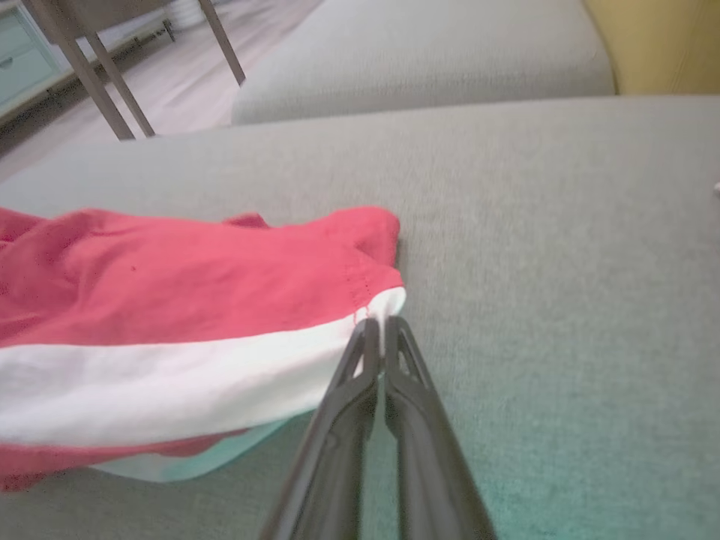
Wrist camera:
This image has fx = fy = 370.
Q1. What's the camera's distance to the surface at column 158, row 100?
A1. 1.860 metres.

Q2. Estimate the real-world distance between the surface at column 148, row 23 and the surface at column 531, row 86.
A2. 3.227 metres.

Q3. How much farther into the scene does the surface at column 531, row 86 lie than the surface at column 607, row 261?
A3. 0.289 metres.

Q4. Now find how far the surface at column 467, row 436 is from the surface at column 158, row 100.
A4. 2.182 metres.

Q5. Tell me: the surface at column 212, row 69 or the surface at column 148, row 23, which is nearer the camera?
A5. The surface at column 212, row 69.

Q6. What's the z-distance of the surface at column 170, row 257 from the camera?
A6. 0.144 metres.

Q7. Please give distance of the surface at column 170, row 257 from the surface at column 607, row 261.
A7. 0.189 metres.

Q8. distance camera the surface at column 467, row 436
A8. 0.130 metres.

